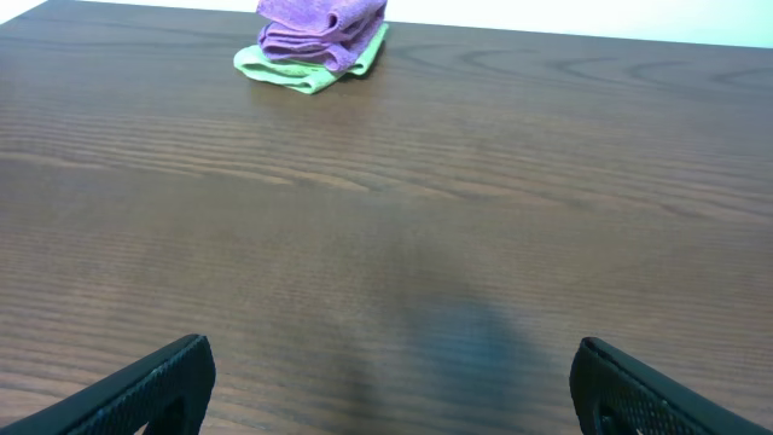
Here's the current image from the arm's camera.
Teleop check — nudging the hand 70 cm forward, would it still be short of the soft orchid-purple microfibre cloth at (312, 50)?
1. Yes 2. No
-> 2
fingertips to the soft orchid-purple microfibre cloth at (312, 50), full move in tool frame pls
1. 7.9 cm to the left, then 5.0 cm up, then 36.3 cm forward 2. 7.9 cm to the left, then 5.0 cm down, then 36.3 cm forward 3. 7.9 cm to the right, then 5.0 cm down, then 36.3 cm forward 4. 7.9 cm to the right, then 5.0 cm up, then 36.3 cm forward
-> 1
